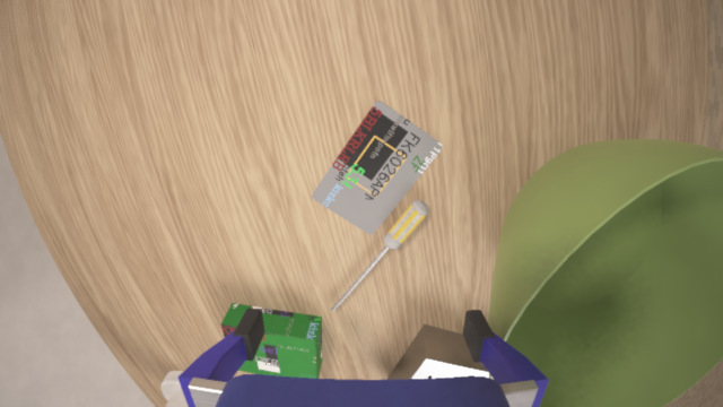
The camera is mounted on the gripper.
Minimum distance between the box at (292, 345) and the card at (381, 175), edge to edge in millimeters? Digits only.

97

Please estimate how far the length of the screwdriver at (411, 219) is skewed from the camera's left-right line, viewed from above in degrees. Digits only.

57

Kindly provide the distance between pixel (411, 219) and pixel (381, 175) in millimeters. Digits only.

37

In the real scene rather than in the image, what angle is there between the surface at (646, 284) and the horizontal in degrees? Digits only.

70

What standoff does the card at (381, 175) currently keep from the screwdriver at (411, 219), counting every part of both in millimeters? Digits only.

8

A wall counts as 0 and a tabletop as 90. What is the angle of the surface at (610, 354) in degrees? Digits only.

16

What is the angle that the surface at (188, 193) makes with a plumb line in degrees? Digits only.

90

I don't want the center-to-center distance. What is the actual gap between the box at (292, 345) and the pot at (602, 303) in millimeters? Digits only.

143

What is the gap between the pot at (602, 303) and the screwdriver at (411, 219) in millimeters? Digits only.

54

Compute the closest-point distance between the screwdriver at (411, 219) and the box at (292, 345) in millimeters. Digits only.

18

